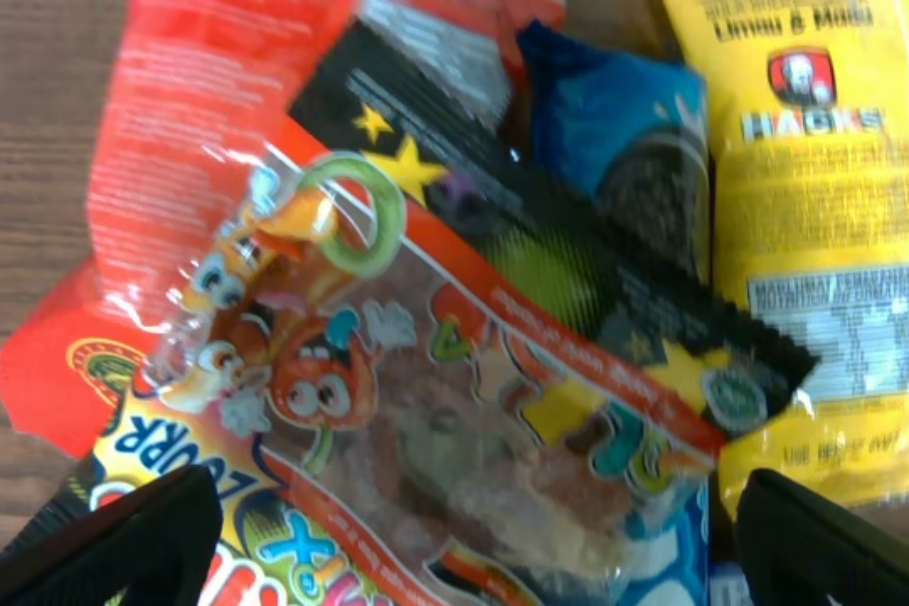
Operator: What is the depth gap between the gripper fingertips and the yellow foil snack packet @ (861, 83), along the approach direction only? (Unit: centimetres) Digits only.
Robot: 7.8
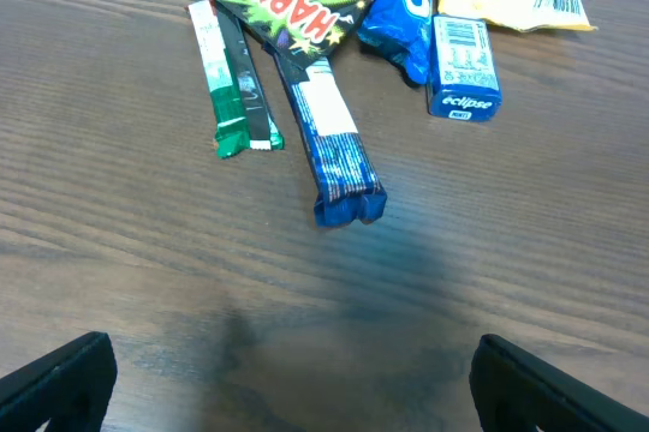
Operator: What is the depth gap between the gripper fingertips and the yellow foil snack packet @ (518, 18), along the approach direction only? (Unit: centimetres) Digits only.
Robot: 24.2
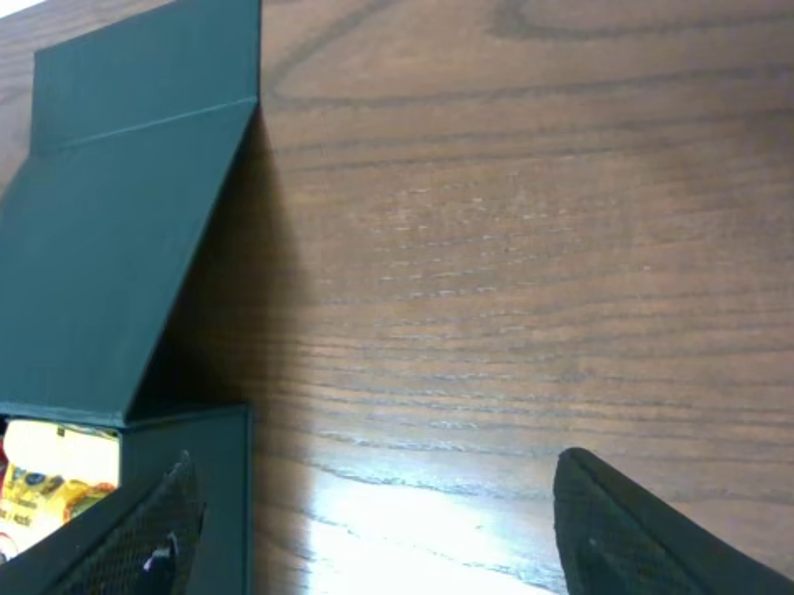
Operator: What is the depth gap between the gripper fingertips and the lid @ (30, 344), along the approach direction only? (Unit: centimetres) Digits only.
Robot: 15.1
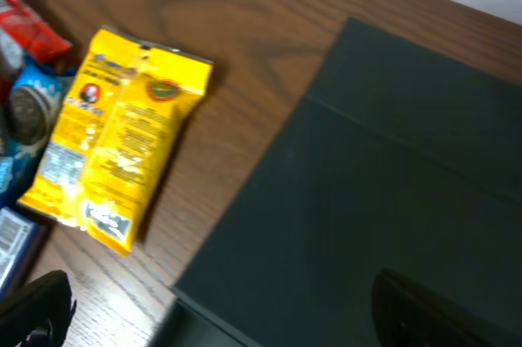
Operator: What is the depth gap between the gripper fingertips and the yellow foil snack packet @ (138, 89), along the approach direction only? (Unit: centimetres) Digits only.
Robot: 19.3
